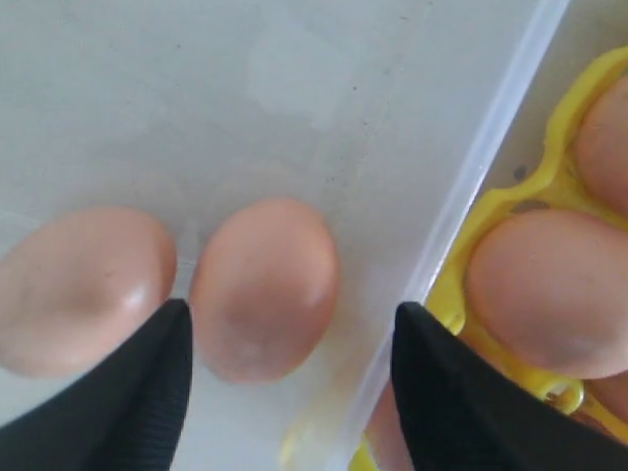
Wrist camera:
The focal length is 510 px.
The gripper should point straight at the yellow tray at (558, 174). How far must it move in each in-plane direction?
[a] right 71 mm and down 30 mm
[b] left 71 mm and up 30 mm
[c] right 71 mm and up 30 mm
[d] left 71 mm and down 30 mm

c

50 mm forward along the gripper axis — would that still leave it short of the yellow tray at (558, 174)?
[a] No
[b] Yes

a

